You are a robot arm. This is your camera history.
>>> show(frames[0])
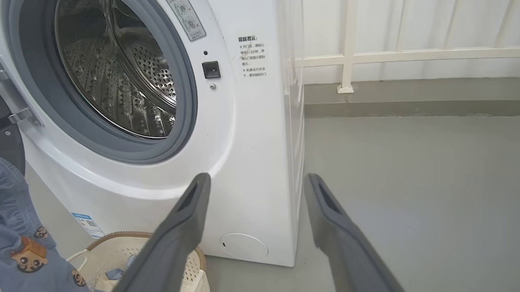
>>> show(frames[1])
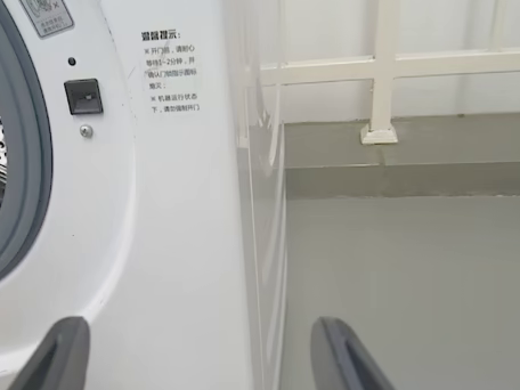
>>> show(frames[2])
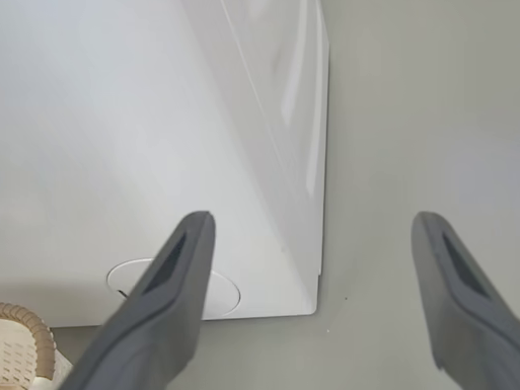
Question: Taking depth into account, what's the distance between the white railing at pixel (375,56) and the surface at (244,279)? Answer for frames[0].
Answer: 0.923 m

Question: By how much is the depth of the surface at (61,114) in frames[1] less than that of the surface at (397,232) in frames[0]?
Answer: 0.217 m

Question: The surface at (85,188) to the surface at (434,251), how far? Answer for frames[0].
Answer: 0.758 m

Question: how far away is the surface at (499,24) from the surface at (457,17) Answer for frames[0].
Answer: 0.168 m

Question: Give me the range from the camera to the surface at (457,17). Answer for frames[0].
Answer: 0.840 m

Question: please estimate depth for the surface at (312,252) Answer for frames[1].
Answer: 0.942 m

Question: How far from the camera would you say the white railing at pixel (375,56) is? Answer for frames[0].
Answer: 0.947 m

